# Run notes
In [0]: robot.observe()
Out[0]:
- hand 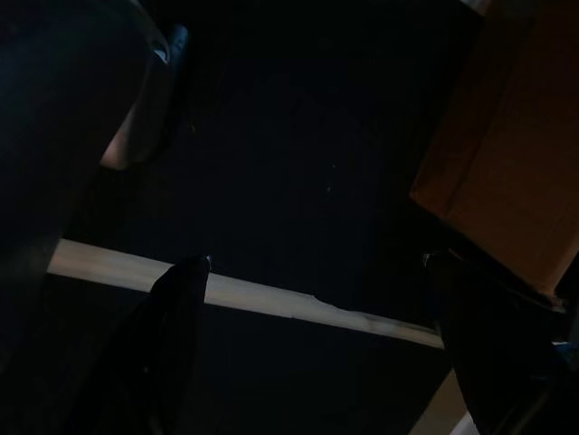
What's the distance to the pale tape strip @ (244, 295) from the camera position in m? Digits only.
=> 0.401
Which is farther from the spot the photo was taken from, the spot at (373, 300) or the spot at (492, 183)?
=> spot at (373, 300)
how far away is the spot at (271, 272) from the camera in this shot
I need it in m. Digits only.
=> 0.395
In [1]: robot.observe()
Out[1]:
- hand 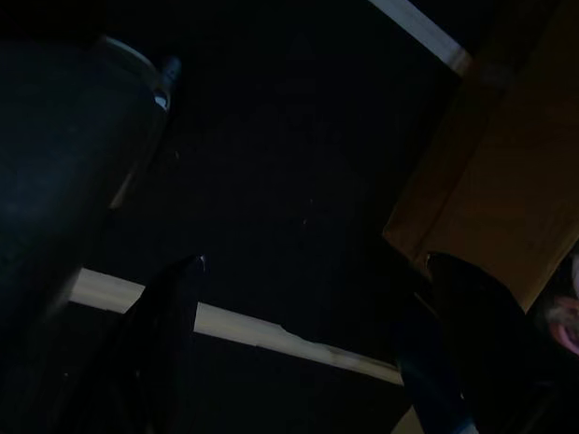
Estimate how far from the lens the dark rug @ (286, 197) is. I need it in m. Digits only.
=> 0.374
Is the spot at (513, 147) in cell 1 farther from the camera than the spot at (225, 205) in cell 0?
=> No
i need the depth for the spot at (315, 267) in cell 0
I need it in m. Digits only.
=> 0.401
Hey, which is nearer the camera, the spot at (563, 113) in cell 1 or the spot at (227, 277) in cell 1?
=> spot at (563, 113) in cell 1
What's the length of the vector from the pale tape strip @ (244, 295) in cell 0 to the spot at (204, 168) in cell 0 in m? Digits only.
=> 0.147
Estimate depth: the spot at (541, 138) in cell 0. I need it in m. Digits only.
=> 0.240
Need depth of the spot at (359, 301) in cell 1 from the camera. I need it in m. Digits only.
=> 0.438
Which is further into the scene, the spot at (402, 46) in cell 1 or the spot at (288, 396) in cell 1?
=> spot at (288, 396) in cell 1
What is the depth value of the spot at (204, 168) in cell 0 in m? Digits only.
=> 0.342
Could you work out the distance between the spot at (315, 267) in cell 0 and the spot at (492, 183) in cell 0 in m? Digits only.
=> 0.196
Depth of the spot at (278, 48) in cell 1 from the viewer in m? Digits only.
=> 0.323
